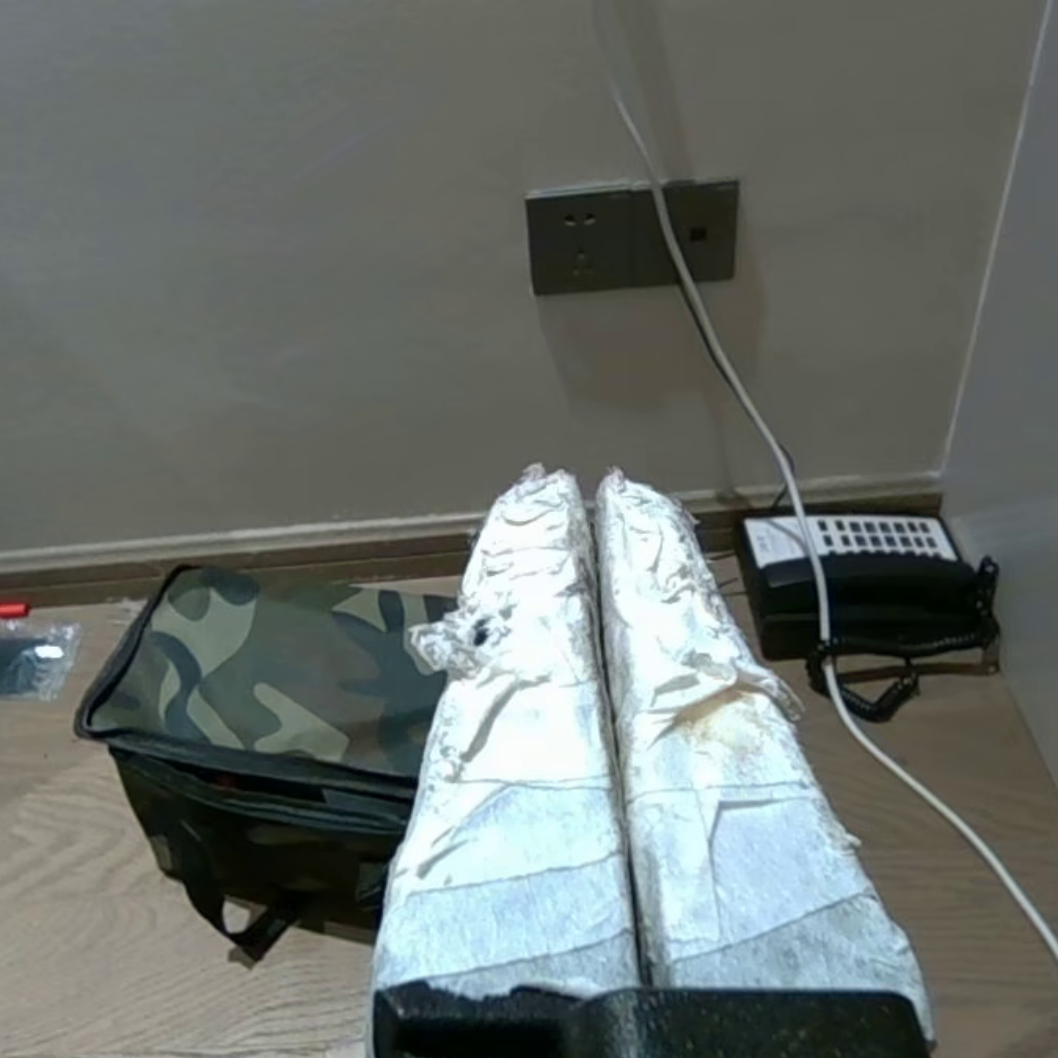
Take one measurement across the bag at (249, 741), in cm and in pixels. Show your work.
True size ≈ 28.6 cm
Endpoints: (202, 915), (293, 579)
Size in pixels = sqrt((293 - 202)^2 + (915 - 579)^2) = 348 px
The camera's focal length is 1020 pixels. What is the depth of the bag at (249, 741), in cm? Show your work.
Distance from the camera = focal length * true size / size in pixels = 1020 * 28.6 / 348 = 83.8 cm
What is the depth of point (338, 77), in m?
0.766
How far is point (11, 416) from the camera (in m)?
0.973
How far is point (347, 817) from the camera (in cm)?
70.6
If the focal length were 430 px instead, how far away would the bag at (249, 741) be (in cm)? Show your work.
Distance from the camera = focal length * true size / size in pixels = 430 * 28.6 / 348 = 35.3 cm
